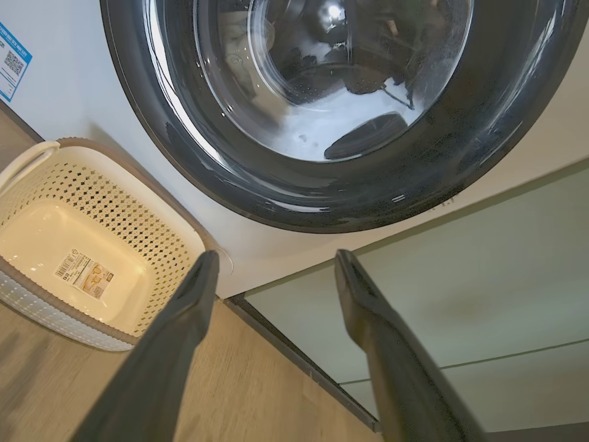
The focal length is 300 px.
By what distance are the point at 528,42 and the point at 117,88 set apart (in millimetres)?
480

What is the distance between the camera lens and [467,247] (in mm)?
474

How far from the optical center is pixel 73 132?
18.00 inches

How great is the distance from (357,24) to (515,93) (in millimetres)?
179

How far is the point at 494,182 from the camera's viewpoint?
39.8 centimetres

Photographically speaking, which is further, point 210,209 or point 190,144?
point 210,209

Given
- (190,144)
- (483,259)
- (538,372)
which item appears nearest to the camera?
(190,144)

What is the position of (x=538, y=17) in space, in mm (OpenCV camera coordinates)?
(217, -181, 261)

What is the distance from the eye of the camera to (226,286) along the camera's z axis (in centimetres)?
63.7

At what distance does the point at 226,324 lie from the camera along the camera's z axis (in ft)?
2.259

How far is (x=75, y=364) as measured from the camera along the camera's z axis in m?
0.418

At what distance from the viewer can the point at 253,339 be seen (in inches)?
29.27

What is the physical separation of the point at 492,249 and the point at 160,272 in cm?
56.4

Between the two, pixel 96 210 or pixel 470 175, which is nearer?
pixel 470 175

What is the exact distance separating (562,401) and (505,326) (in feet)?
1.205

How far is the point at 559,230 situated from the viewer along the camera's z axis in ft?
1.406

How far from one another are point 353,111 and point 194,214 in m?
0.315

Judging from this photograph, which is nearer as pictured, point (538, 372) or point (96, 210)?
point (96, 210)

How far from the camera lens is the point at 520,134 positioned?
317mm

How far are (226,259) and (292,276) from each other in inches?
5.20

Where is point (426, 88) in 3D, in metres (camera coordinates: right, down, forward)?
(0.150, -0.151, 0.345)

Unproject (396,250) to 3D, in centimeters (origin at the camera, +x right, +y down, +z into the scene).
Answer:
(16.4, 4.8, 49.9)

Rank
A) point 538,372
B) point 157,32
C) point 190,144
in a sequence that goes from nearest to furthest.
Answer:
point 157,32
point 190,144
point 538,372
